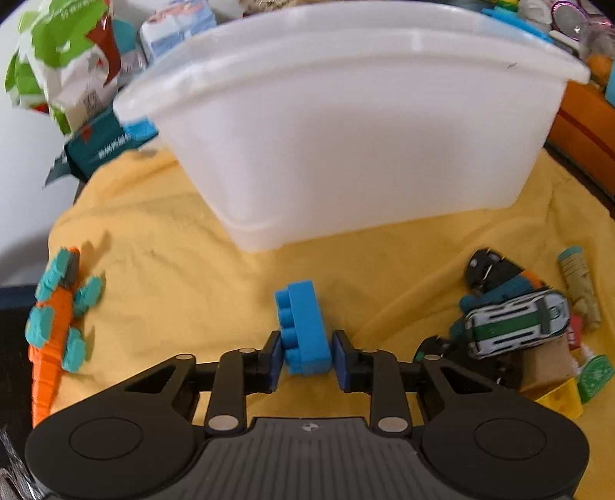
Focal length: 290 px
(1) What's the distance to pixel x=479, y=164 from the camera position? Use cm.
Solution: 15.0
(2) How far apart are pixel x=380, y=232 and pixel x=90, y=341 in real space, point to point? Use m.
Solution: 0.247
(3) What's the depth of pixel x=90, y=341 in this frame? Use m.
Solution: 0.185
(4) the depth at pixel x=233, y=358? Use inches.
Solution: 3.7
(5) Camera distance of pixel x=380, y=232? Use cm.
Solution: 19.6
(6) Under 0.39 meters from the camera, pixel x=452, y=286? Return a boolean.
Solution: True
